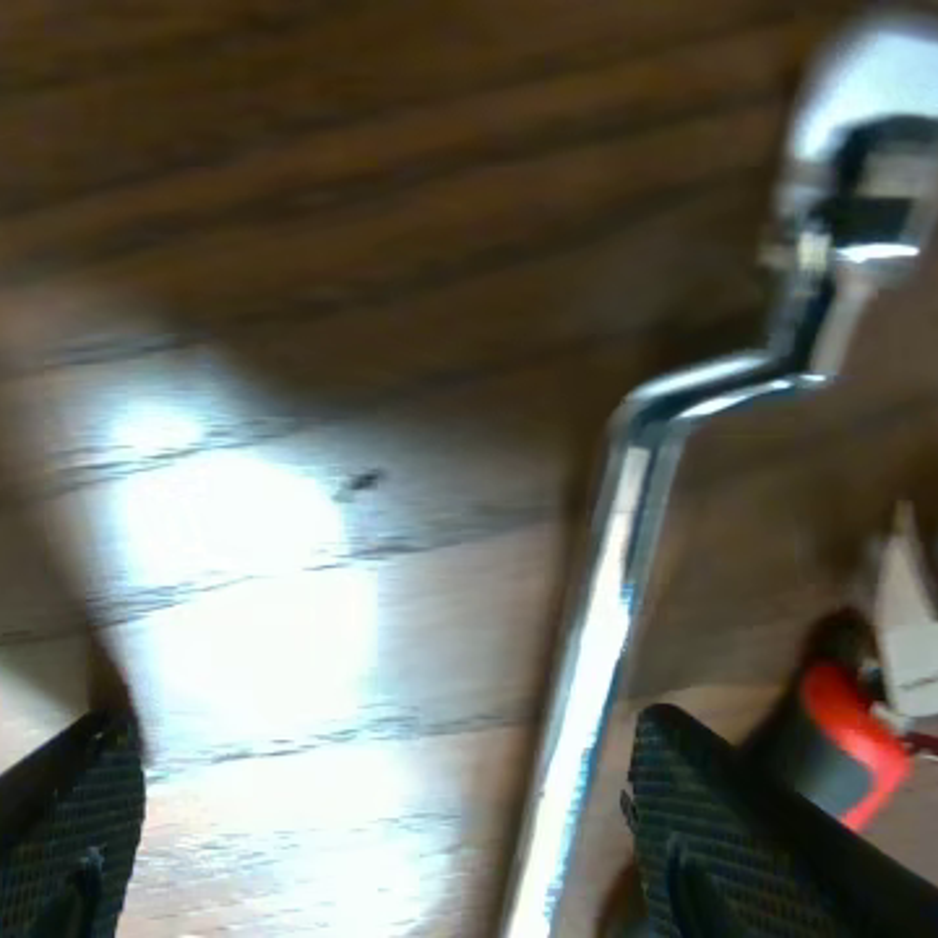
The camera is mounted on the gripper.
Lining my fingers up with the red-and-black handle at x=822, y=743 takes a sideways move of 51mm to the right.
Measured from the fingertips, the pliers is 61mm away.
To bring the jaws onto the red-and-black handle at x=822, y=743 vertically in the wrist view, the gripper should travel 3mm up.
